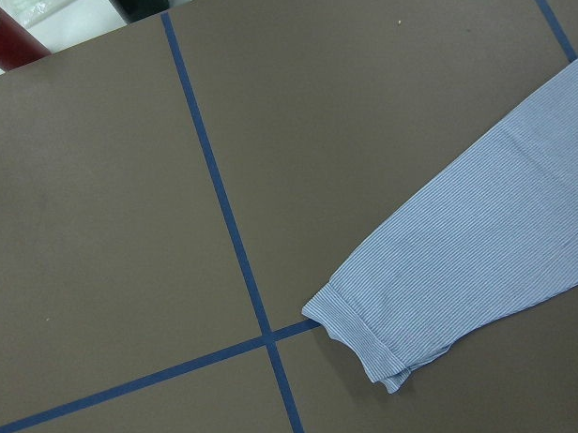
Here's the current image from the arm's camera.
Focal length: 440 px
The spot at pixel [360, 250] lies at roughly 17.5 inches from the camera.
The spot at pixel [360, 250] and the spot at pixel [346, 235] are 0.8 inches apart.
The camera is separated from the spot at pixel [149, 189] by 19.0 inches.
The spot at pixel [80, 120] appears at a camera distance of 20.1 inches.
